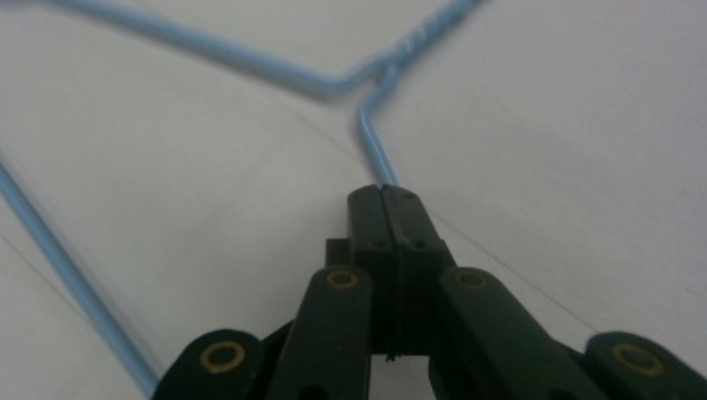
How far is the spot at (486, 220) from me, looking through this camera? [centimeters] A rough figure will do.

The camera is 12 cm from the spot at (486, 220).

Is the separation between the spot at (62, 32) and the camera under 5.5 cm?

no

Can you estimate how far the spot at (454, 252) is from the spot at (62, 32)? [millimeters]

I'd say 159 mm.

